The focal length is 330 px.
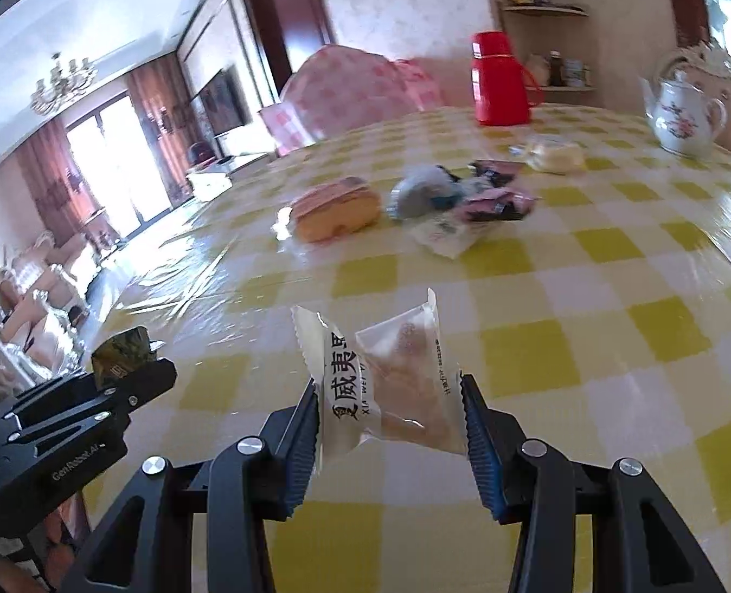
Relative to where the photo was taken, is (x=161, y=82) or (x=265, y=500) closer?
(x=265, y=500)

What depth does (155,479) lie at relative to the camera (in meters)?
0.059

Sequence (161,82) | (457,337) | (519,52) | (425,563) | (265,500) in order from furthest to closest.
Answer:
1. (161,82)
2. (519,52)
3. (457,337)
4. (425,563)
5. (265,500)

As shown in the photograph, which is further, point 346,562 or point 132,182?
point 132,182

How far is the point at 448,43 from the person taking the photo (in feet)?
3.665

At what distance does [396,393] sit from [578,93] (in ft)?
5.205

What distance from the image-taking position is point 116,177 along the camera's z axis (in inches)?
151.29

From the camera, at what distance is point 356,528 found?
0.133 meters

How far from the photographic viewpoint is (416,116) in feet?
3.065

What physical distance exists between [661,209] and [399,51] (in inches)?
60.59

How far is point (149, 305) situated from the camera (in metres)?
0.381

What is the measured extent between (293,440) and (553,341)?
17.6cm

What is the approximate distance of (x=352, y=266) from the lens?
0.316m

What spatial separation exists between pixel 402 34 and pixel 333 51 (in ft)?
1.195

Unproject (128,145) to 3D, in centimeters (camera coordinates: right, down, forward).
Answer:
(-368.2, -230.3, 379.1)

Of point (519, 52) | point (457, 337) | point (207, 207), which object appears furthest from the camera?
point (519, 52)

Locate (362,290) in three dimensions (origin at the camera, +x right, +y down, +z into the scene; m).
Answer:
(-0.003, -0.005, 0.282)

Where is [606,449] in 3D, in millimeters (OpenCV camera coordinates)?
(120, 78, 123)

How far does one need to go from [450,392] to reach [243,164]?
135.92 inches

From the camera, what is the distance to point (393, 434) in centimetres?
10.2

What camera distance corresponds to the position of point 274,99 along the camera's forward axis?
2.398 meters

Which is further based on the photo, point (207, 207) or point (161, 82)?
point (161, 82)

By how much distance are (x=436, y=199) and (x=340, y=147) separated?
21.40 inches
